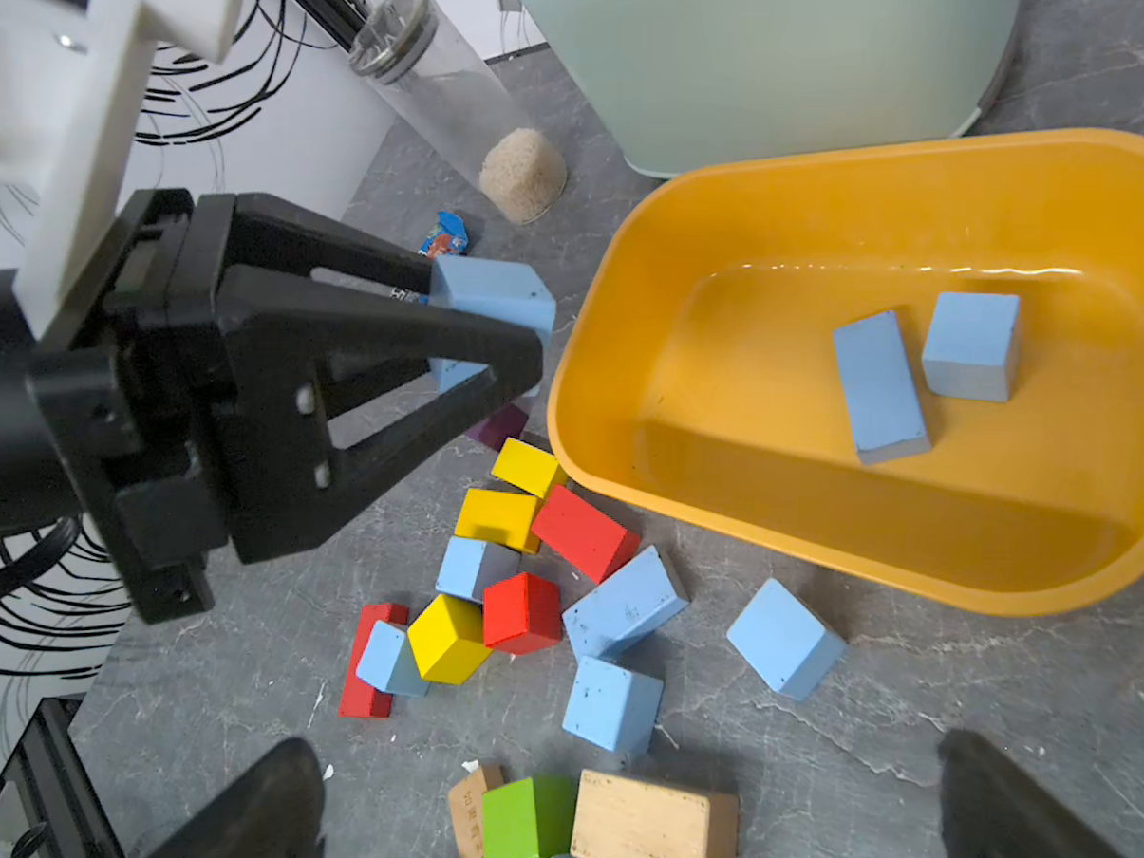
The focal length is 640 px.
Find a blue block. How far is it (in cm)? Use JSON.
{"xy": [872, 351], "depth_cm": 28.5}
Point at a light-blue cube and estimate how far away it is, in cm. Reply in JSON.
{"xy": [783, 640], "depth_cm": 24.5}
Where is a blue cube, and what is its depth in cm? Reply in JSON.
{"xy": [612, 711], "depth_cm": 27.1}
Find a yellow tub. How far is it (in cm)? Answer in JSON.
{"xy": [694, 415], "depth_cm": 34.2}
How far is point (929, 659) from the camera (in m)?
0.242
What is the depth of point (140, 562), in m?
0.132
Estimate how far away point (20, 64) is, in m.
0.114
